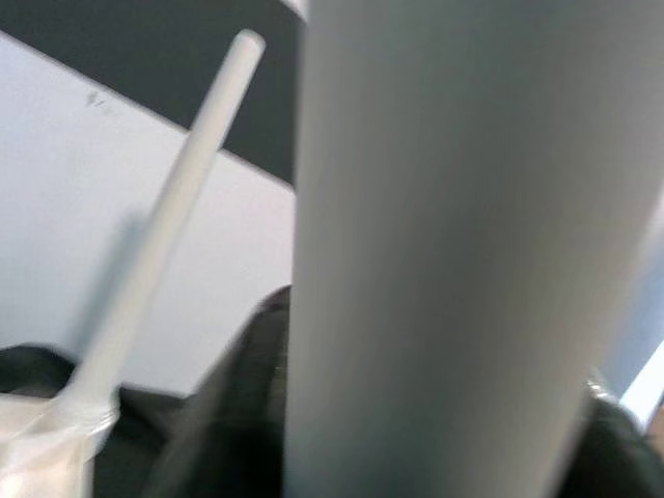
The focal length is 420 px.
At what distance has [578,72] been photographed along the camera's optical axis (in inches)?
1.73

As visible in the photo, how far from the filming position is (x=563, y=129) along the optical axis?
0.150 feet

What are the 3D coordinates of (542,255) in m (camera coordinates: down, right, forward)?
(0.001, 0.024, 0.051)

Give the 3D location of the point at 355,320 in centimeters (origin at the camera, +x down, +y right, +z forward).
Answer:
(0.9, 0.2, 5.6)

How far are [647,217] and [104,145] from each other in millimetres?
564

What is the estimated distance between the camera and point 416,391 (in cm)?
5.7

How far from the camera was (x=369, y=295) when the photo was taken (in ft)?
0.18

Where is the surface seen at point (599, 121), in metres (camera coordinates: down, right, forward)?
(-0.014, 0.029, 0.046)

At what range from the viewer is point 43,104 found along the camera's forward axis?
17.92 inches

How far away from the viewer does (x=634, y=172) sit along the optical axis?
49mm

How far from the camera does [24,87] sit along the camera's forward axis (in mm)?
442

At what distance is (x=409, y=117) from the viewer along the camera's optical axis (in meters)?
0.05

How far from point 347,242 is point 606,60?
0.04 meters

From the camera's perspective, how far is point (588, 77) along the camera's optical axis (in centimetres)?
4.4

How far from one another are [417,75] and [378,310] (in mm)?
29
